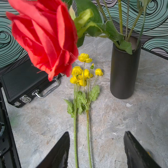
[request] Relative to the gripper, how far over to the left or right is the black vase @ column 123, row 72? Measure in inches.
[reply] right 3.3
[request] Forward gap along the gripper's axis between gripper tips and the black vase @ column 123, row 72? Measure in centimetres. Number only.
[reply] 20.5
